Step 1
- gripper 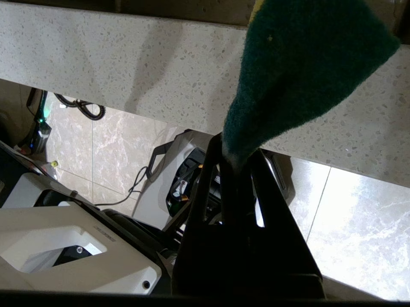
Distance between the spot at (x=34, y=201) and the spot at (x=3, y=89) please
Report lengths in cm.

168.5 centimetres.

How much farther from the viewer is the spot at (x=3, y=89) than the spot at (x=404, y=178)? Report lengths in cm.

150.7 centimetres.

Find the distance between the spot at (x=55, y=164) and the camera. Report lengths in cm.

166.6 centimetres.

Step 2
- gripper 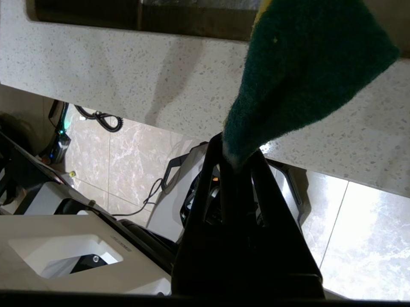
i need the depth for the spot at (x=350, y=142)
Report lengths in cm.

22.6 centimetres.

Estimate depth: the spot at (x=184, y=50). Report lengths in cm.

27.5 centimetres.

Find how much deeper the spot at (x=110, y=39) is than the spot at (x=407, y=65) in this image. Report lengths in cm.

11.7 centimetres.

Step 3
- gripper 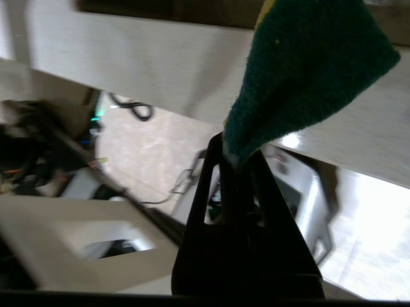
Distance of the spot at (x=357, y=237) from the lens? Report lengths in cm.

106.2 centimetres.

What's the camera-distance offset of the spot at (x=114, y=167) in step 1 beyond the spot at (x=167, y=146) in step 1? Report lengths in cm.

40.6 centimetres.

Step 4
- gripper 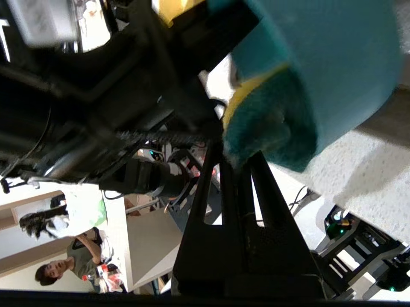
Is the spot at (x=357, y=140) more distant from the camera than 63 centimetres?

No.

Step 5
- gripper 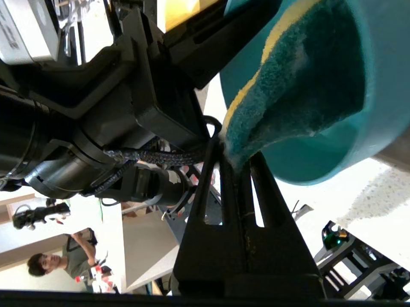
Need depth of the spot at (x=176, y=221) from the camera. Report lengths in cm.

66.3 centimetres.

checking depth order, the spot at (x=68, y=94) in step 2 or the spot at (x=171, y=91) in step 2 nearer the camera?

The spot at (x=171, y=91) in step 2.

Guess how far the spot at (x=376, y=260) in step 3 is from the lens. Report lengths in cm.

103.7 centimetres.

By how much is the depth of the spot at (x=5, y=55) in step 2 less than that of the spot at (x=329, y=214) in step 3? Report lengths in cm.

48.6 centimetres.

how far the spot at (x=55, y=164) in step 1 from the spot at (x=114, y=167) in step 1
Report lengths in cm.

45.0 centimetres.

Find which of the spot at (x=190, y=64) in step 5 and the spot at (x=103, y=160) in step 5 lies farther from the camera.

The spot at (x=103, y=160) in step 5.

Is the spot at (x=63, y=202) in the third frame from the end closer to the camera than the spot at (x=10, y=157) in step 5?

No.

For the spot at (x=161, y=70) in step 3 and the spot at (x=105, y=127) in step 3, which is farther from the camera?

The spot at (x=105, y=127) in step 3.

